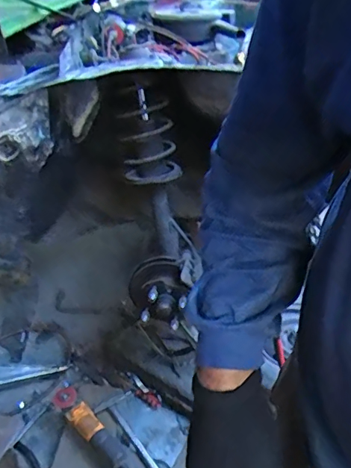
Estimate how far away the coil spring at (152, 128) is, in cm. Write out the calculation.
Edge pixels: (138, 83), (153, 185)
True size ≈ 26.3 cm
Size in pixels = √((153 - 138)² + (185 - 83)²) = 103 px
Focal length ≈ 470 px
Distance = focal length × true size / size in pixels = 470 × 26.3 / 103 = 120.0 cm
